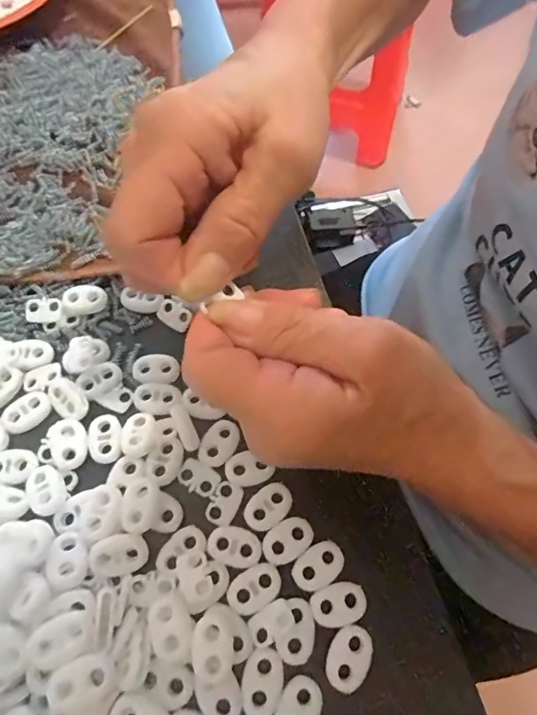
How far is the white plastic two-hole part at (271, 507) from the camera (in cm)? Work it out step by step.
Edges: (248, 525), (289, 490)
True size ≈ 2.3 cm
Size in the image = sqrt((289 - 248)^2 + (525 - 490)^2) = 54 px
Focal length ≈ 470 px
Depth = focal length * true size / size in the image = 470 * 2.3 / 54 = 20.0 cm
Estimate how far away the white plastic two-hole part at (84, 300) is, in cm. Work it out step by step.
Edges: (61, 302), (108, 297)
True size ≈ 2.4 cm
Size in the image = sqrt((108 - 61)^2 + (302 - 297)^2) = 47 px
Depth = focal length * true size / size in the image = 470 * 2.4 / 47 = 24.0 cm
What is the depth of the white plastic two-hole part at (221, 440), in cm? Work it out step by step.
Edges: (230, 420), (207, 465)
True size ≈ 2.3 cm
Size in the image = sqrt((230 - 207)^2 + (465 - 420)^2) = 51 px
Depth = focal length * true size / size in the image = 470 * 2.3 / 51 = 21.2 cm
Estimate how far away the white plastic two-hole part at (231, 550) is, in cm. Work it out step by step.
Edges: (207, 548), (261, 548)
True size ≈ 2.3 cm
Size in the image = 261 - 207 = 54 px
Depth = focal length * true size / size in the image = 470 * 2.3 / 54 = 20.0 cm
